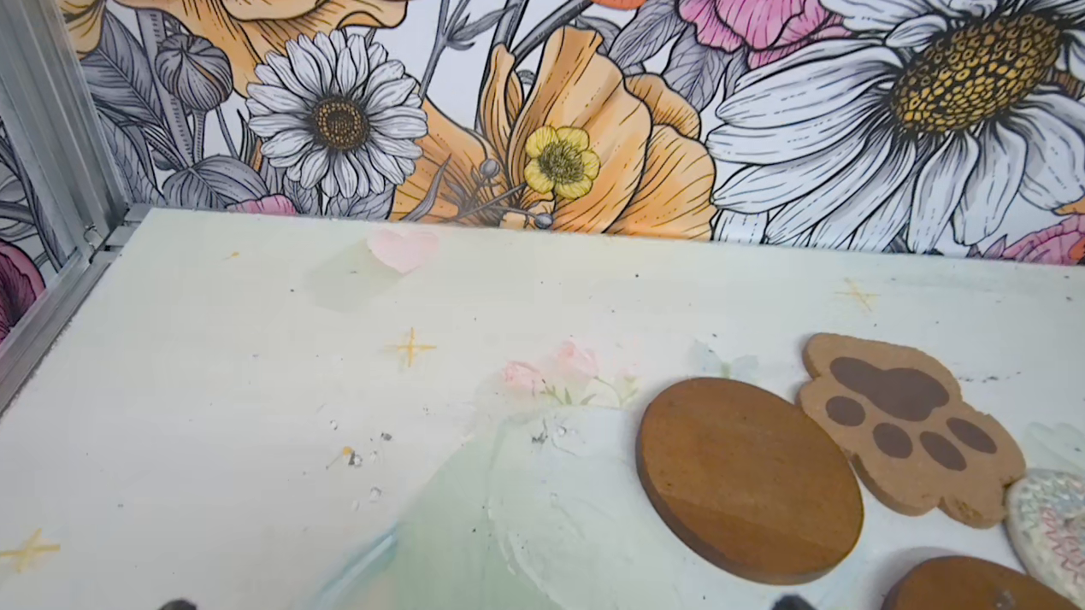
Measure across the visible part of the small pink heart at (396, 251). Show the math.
Real span: about 4.6 cm
Opposite edges: (370, 250), (434, 253)
Apparent span = sqrt((434 - 370)^2 + (253 - 250)^2) = 64 px
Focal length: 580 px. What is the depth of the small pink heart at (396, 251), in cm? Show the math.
Distance = focal length * real span / apparent span = 580 * 4.6 / 64 = 41.7 cm
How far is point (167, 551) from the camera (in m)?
0.251
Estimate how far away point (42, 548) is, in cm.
24.7
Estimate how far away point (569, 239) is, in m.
0.445
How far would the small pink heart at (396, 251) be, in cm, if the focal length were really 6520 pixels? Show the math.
Distance = focal length * real span / apparent span = 6520 * 4.6 / 64 = 468.6 cm
